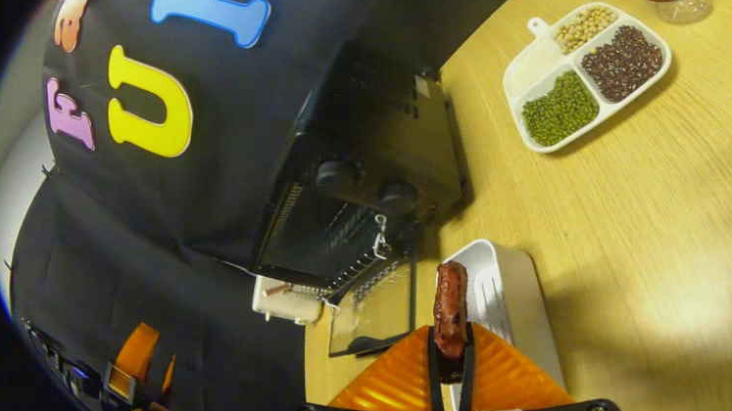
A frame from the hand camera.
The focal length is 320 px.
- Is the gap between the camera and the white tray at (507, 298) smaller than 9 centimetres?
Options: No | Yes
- No
